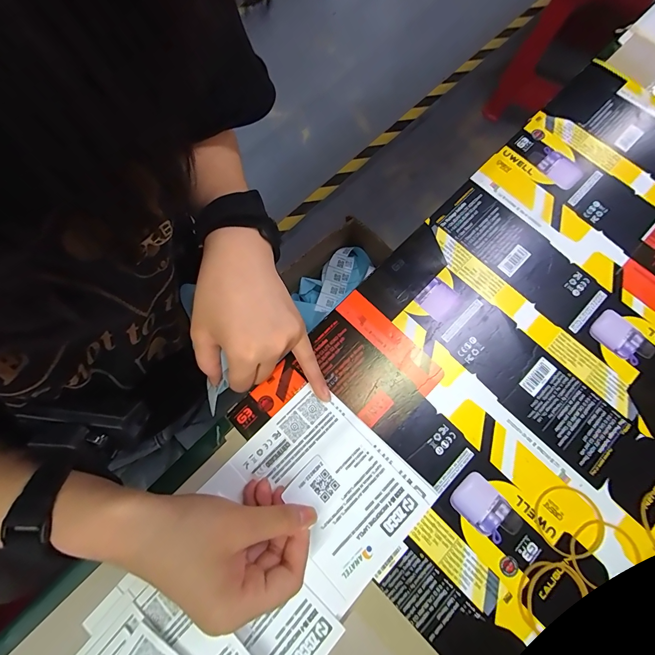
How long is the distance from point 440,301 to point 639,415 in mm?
170

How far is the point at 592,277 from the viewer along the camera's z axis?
0.295 meters

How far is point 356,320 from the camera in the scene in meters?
0.286

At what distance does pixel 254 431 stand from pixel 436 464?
0.137 m

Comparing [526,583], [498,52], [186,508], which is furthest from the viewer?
[498,52]

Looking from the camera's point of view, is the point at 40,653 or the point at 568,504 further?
the point at 40,653

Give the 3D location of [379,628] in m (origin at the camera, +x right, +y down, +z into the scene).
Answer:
(0.034, 0.200, 0.232)

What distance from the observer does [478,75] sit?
4.267ft

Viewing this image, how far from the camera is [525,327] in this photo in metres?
0.283

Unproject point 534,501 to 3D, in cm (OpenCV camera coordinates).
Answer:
(14.8, 12.5, 25.0)

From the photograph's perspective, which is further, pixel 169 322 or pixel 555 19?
pixel 555 19

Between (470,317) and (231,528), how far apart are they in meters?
0.228

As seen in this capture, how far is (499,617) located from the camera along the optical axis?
23.1 centimetres

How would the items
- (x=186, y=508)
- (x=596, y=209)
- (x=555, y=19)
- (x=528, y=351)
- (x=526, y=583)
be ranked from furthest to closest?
1. (x=555, y=19)
2. (x=596, y=209)
3. (x=528, y=351)
4. (x=526, y=583)
5. (x=186, y=508)

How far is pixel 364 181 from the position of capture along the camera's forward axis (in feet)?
3.966

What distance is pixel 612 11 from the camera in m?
0.905

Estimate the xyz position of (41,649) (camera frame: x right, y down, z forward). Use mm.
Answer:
(-345, 389, 422)

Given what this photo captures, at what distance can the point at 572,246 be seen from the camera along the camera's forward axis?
0.993ft

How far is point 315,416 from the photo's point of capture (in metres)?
0.259

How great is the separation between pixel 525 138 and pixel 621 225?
4.58 inches

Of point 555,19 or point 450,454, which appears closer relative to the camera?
point 450,454

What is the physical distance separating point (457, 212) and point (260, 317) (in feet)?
0.673

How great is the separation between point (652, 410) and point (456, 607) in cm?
20.4
